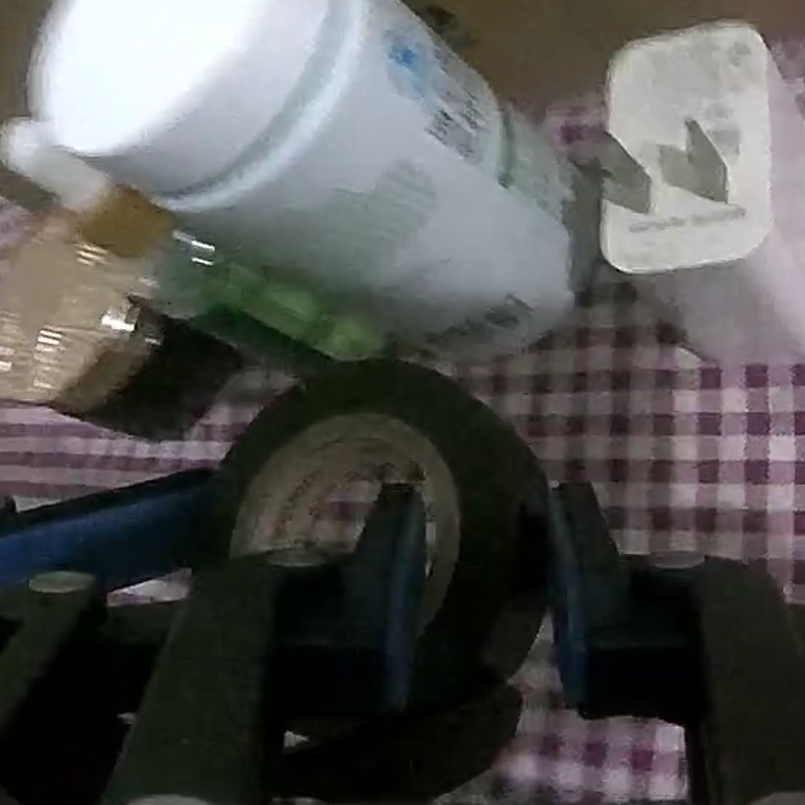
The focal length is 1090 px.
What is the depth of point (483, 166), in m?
0.181
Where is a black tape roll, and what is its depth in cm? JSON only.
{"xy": [351, 424], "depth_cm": 15.1}
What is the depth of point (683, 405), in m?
0.194
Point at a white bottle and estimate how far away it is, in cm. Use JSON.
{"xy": [215, 57], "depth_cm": 13.8}
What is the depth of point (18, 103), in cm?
23.2
